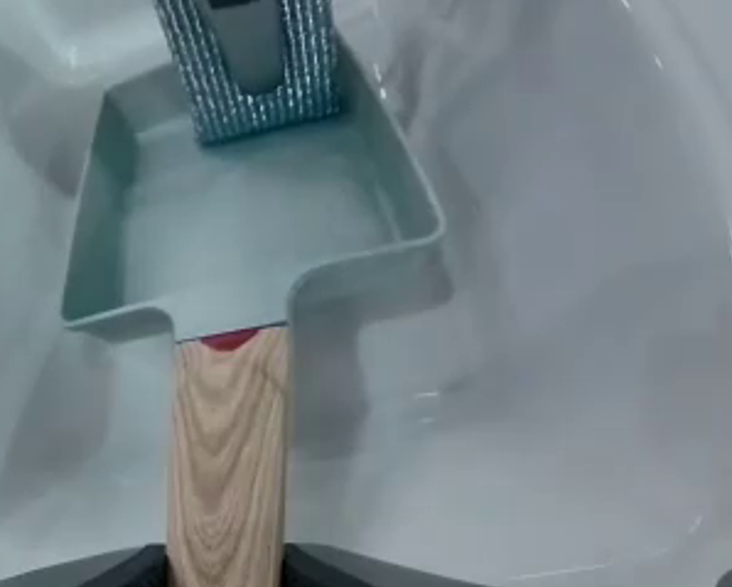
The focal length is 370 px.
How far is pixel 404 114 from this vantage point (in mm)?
235

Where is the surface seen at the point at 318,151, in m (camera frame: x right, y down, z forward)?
(-0.023, -0.079, 0.209)

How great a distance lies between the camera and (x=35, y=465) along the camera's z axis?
11.9 centimetres

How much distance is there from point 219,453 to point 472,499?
0.11 m

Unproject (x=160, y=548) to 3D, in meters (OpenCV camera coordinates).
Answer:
(-0.048, 0.066, 0.071)

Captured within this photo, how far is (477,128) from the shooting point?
0.23 meters

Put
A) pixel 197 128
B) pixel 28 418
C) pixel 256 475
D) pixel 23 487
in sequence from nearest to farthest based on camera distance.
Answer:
pixel 256 475, pixel 23 487, pixel 28 418, pixel 197 128

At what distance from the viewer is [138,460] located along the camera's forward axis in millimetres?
136

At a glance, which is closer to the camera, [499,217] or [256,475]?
[256,475]

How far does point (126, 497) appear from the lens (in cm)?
11.9

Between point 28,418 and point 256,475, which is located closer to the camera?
point 256,475

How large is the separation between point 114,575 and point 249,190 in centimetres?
18.7

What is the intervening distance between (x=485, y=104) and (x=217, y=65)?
0.16 m

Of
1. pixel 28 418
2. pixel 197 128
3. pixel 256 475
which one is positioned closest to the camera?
pixel 256 475

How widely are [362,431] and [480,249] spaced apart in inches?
4.13

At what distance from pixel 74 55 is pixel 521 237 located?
1.080 feet

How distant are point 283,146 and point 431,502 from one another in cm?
19.4

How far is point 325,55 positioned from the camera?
186 mm

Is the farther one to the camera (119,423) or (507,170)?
(507,170)

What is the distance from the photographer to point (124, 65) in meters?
0.23

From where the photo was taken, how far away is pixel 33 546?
88mm

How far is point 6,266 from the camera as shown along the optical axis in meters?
0.14

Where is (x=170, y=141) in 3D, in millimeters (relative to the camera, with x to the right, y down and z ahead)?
(-121, -108, 224)
